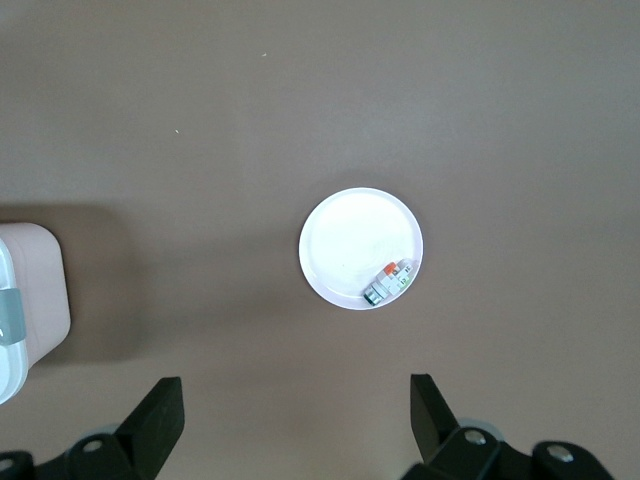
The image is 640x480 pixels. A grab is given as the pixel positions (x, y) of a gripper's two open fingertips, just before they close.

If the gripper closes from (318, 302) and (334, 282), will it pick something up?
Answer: Yes

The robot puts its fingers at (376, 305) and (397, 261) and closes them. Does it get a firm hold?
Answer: No

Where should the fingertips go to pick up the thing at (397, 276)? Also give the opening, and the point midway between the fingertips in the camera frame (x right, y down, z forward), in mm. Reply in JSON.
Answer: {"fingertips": [[303, 283], [321, 272]], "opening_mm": 33, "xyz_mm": [-16, 56, 595]}

